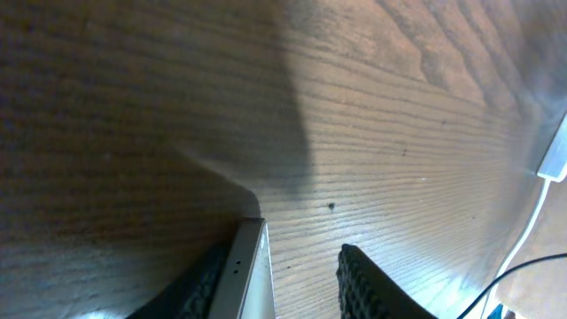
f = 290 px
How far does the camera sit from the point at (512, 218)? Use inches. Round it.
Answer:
17
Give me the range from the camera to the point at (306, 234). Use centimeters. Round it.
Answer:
12
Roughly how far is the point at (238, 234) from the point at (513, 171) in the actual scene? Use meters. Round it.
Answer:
0.36
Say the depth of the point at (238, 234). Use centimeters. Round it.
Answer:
9
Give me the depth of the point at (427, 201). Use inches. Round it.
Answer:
8
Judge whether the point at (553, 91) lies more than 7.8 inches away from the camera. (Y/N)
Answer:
Y
